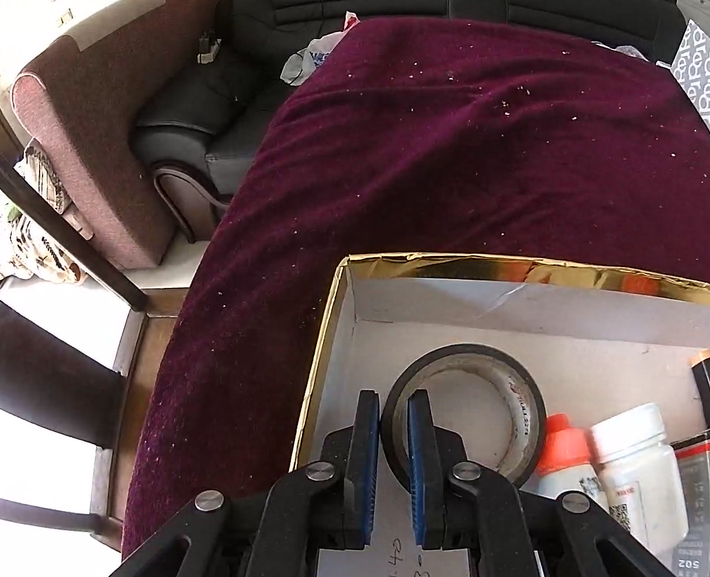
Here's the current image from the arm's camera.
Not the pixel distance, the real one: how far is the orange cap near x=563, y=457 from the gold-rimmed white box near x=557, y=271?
6.9 cm.
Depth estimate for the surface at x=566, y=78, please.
26.8 cm.
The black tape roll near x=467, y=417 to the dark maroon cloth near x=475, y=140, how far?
16.8 cm.
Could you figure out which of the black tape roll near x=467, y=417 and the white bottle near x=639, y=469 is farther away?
The black tape roll.
